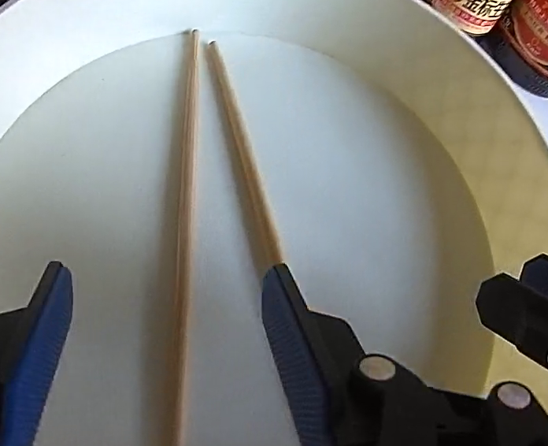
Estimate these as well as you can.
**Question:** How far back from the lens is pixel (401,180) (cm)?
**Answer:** Roughly 24.9 centimeters.

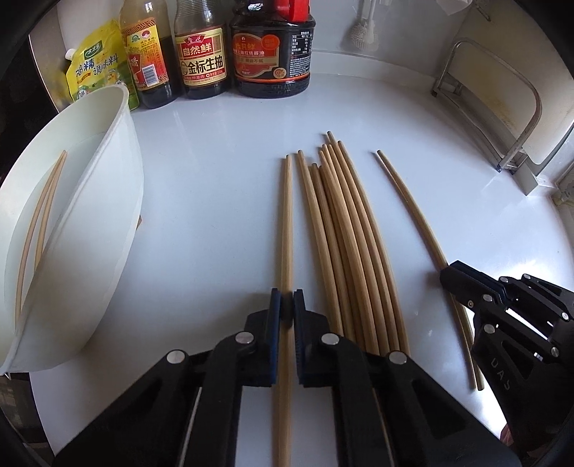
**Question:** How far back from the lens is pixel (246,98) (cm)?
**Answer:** Roughly 23.0 centimeters.

